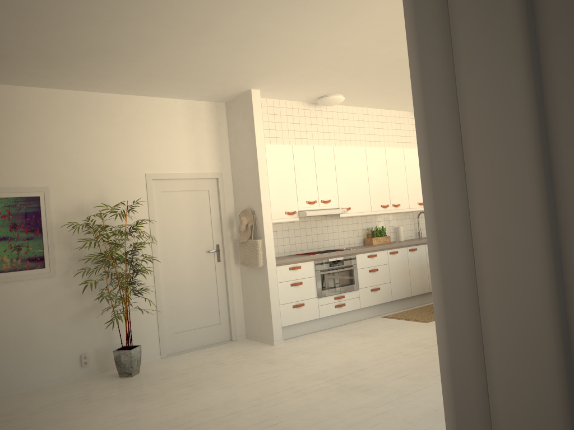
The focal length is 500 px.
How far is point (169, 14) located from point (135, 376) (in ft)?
10.9

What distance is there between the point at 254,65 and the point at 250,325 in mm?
2998

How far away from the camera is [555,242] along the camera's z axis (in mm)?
431

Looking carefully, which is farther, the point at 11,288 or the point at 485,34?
the point at 11,288

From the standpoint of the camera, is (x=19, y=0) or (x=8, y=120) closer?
(x=19, y=0)

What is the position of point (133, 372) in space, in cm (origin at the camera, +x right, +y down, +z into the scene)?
(-148, 156, 480)

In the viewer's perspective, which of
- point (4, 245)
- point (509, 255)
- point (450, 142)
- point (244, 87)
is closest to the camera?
point (509, 255)

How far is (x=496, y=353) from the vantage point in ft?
1.69

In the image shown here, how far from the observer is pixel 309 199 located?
20.8 feet

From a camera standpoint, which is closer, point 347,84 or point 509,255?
point 509,255

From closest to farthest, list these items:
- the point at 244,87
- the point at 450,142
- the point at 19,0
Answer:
the point at 450,142, the point at 19,0, the point at 244,87

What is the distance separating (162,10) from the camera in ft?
11.5

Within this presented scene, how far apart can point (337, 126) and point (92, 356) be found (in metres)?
4.12

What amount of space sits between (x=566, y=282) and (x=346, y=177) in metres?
6.37

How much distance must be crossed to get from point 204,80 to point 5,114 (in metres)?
1.92

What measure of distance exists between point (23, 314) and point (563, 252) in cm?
512

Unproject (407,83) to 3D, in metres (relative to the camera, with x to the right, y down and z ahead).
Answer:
(1.45, -1.55, 5.99)

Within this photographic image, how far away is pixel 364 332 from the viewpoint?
5763 mm

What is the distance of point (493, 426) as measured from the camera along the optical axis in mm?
531

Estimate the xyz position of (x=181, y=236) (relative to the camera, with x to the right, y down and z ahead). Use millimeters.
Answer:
(-1204, 289, 5695)

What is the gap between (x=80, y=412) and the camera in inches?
153

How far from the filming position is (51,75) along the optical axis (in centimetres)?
460

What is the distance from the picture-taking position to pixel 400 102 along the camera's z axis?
22.9 feet
